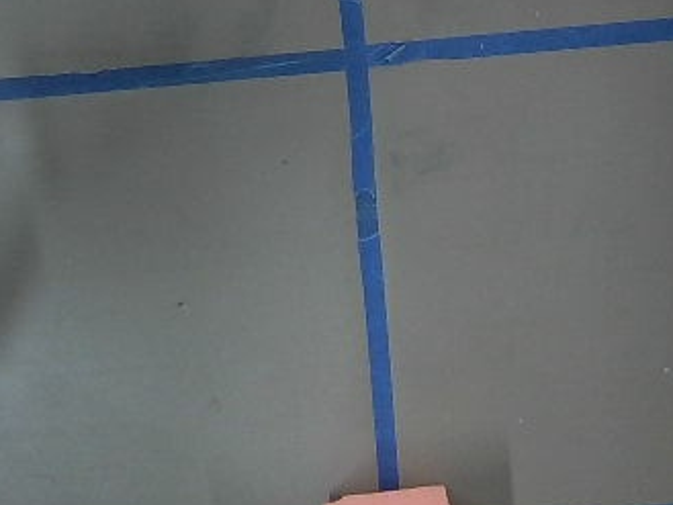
* **the point at 219,93 depth (meters):** 0.43
* **direct distance the point at 41,150–the point at 219,93 (meters):** 0.09
* **distance camera to the point at 491,281 (meters):** 0.45
